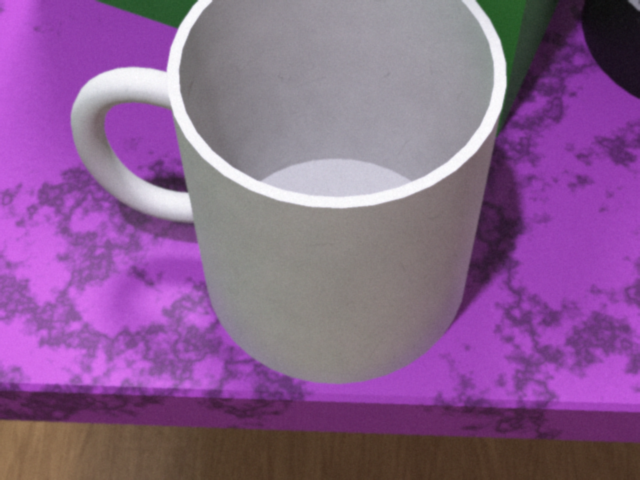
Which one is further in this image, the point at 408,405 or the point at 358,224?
the point at 408,405

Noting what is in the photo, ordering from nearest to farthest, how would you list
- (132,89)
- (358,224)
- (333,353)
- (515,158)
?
(358,224) < (132,89) < (333,353) < (515,158)

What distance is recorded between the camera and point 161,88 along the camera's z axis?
0.313 metres

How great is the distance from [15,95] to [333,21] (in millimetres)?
148

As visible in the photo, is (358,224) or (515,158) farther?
(515,158)

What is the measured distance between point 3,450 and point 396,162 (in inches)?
32.93

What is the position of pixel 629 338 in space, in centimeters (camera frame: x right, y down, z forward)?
(10.3, 3.3, 37.1)

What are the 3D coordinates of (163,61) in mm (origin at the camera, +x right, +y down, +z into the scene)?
(-61, -70, 435)

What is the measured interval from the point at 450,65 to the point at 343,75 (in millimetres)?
44

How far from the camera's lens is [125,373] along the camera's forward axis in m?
0.366

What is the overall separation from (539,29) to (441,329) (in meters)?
0.128

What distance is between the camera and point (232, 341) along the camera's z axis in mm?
372

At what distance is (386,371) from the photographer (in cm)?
36.2

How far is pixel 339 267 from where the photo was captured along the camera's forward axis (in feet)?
0.980

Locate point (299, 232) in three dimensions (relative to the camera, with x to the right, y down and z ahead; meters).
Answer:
(-0.005, -0.002, 0.286)

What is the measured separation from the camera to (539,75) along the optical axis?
430 mm

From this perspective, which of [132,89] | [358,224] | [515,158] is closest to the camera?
[358,224]

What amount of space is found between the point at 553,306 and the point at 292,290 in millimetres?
108

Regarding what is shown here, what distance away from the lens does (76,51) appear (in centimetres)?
43.9

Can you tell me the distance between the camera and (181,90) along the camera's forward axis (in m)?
0.301

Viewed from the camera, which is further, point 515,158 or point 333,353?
point 515,158

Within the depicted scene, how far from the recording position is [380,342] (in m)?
0.342

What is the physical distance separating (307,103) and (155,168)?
6.8 cm
